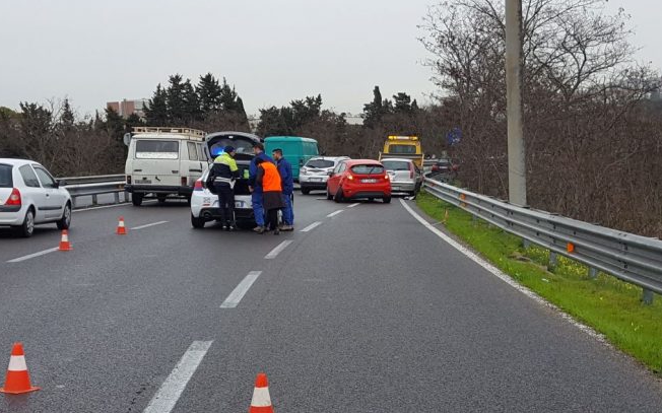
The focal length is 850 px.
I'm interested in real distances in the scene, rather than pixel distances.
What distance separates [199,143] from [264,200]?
452 inches

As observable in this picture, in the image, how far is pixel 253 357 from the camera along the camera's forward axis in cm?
677

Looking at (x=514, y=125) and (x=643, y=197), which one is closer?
(x=514, y=125)

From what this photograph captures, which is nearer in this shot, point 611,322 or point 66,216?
point 611,322

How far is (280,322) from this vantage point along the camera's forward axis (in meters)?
8.29

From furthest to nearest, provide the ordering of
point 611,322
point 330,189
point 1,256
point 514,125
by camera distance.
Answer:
point 330,189 > point 514,125 > point 1,256 > point 611,322

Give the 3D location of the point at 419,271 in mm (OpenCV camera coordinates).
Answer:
(1289, 943, 12263)

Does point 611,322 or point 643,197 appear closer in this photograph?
point 611,322

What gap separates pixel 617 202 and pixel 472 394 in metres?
15.4

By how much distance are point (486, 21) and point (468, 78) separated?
2.88 m

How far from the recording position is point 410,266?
12852mm

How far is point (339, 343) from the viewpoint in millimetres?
7331

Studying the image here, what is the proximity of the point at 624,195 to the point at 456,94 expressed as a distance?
15856 mm

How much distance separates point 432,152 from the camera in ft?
229

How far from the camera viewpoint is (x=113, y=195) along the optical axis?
121ft

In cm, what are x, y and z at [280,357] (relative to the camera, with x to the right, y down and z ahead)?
(-40, 121, 677)

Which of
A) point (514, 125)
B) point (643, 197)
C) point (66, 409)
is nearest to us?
point (66, 409)

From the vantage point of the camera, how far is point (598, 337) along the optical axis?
305 inches

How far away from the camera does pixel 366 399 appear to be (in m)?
5.57

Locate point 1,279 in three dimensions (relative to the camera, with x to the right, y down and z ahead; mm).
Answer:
(-4263, 947, 11074)

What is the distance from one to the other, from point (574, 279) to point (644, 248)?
9.42 feet

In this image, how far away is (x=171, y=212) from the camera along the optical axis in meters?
25.4

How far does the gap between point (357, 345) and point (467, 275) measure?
194 inches
